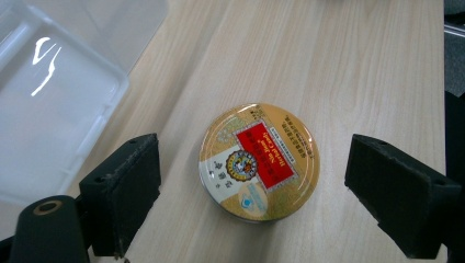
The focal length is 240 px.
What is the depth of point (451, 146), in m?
0.254
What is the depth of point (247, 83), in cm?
18.4
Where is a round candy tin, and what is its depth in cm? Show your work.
Location: (259, 164)
Endpoints: (200, 162), (318, 162)
Apparent size = 318 − 200 = 118 px
Actual size ≈ 6.8 cm
Distance from the camera = focal length × actual size / apparent size = 240 × 6.8 / 118 = 13.8 cm
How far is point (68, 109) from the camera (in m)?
0.106
